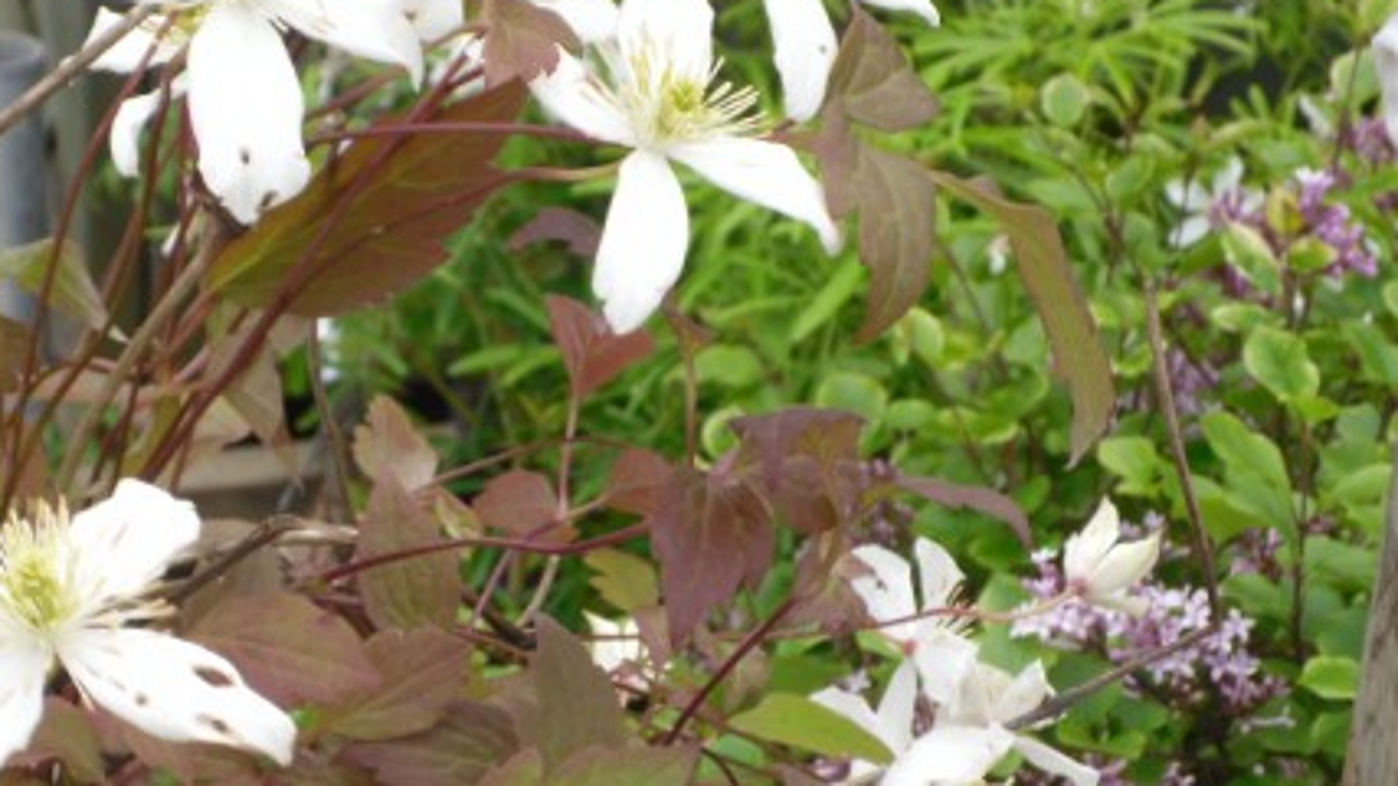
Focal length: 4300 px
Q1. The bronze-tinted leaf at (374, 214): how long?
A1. 63 millimetres

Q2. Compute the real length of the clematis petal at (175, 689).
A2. 41 millimetres

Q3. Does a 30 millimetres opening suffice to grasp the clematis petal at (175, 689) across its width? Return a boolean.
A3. True

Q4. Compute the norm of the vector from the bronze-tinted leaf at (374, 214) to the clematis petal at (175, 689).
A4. 121 millimetres

